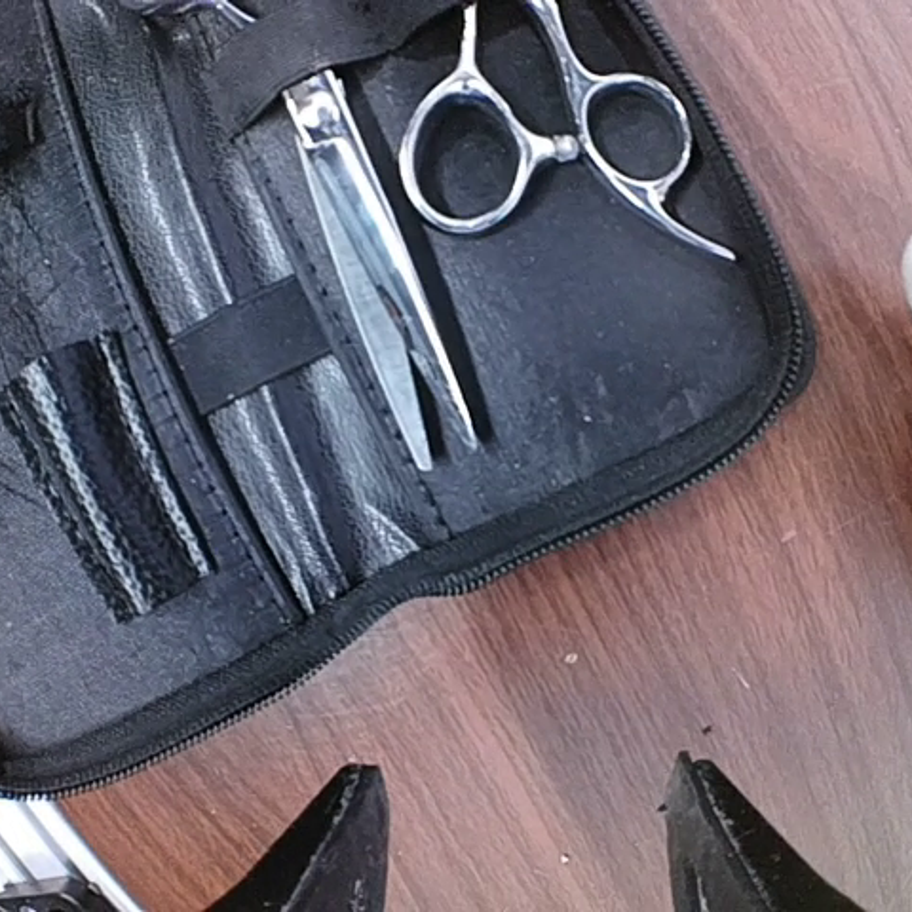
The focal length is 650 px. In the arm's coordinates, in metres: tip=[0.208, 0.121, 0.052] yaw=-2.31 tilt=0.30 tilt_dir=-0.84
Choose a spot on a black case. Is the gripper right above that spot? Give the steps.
Black case: pixel (133, 561)
Spot straight below the gripper: (519, 678)
Offset right in the picture ≈ -0.074 m
Offset up in the picture ≈ 0.033 m
Picture right, in the arm's axes = (cos(yaw), sin(yaw)) = (cos(-2.31), sin(-2.31)) = (-0.674, -0.739)
Picture up, in the arm's axes = (-sin(yaw), cos(yaw)) = (0.739, -0.674)
Move = offset right * picture right + offset up * picture up = -0.074 * (-0.674, -0.739) + 0.033 * (0.739, -0.674) = (0.074, 0.032) m
New position = tip + move = (0.208, 0.121) + (0.074, 0.032) = (0.282, 0.153) m
Distance to move = sqrt(0.074^2 + 0.032^2) = 0.081 m
Lined up (within 0.02 m)? 0.081 >= 0.02, so no
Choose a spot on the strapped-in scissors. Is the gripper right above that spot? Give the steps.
Strapped-in scissors: pixel (466, 86)
Spot straight below the gripper: (519, 678)
Offset right in the picture ≈ -0.008 m
Offset up in the picture ≈ 0.119 m
Picture right, in the arm's axes = (cos(yaw), sin(yaw)) = (cos(-2.31), sin(-2.31)) = (-0.674, -0.739)
Picture up, in the arm's axes = (-sin(yaw), cos(yaw)) = (0.739, -0.674)
Move = offset right * picture right + offset up * picture up = -0.008 * (-0.674, -0.739) + 0.119 * (0.739, -0.674) = (0.093, -0.074) m
New position = tip + move = (0.208, 0.121) + (0.093, -0.074) = (0.301, 0.047) m
Distance to move = sqrt(0.093^2 + (-0.074)^2) = 0.119 m
Lined up (within 0.02 m)? 0.119 >= 0.02, so no
